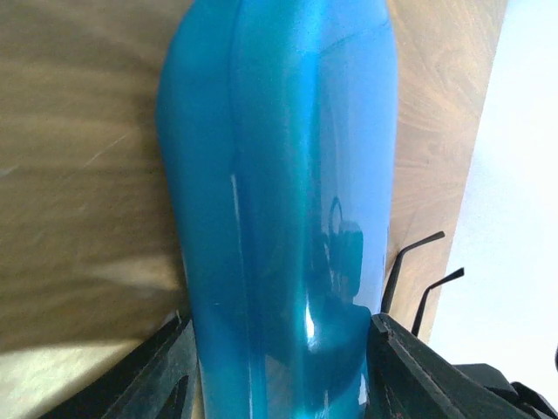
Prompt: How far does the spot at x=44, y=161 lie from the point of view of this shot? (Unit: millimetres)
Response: 59

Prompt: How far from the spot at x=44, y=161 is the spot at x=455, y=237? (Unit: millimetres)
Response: 639

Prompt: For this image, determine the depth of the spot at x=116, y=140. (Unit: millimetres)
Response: 69

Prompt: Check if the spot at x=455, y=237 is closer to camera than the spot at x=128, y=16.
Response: nope

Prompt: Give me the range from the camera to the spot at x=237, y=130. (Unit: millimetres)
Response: 67

